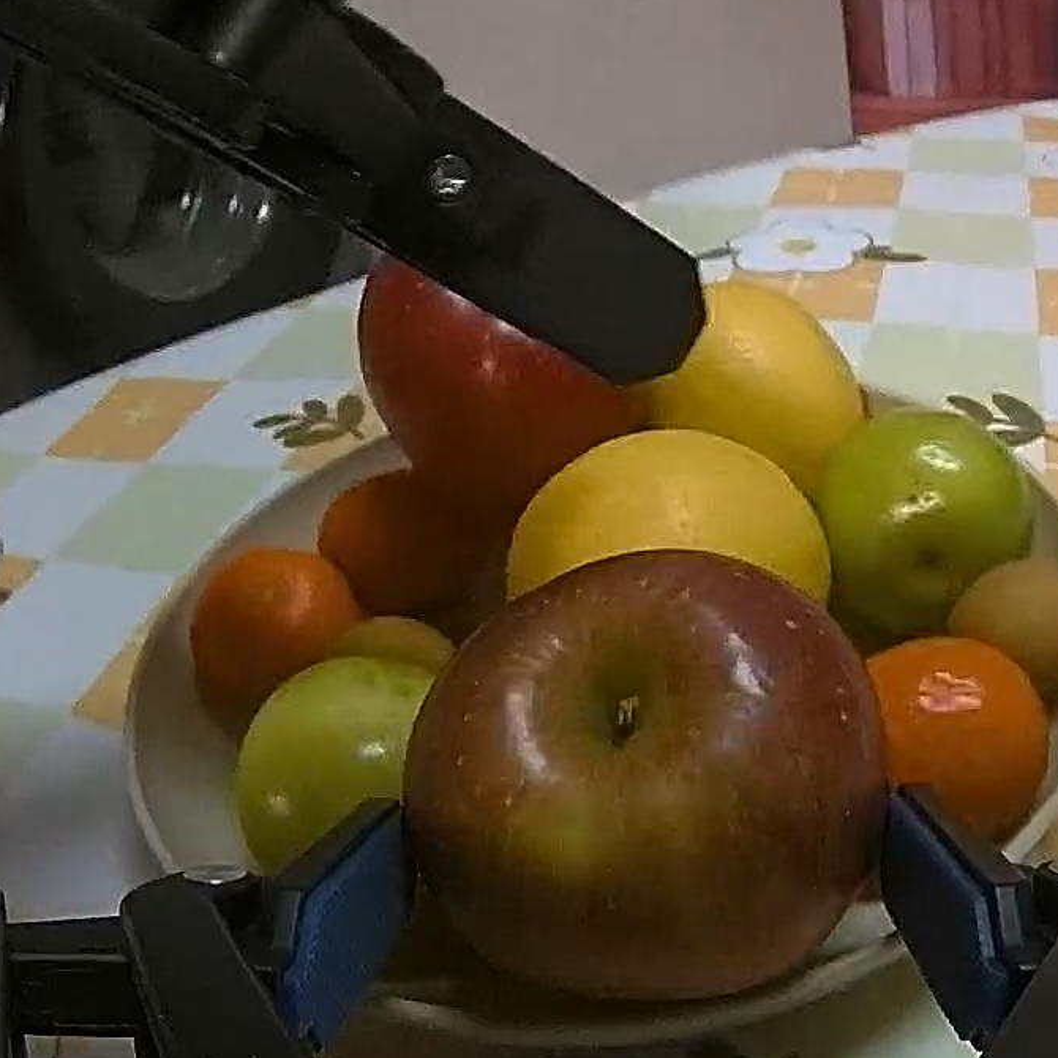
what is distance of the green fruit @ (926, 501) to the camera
Roughly 22 cm.

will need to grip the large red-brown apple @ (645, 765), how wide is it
Roughly 6 cm.

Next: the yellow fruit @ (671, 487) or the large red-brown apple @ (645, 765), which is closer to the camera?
The large red-brown apple.

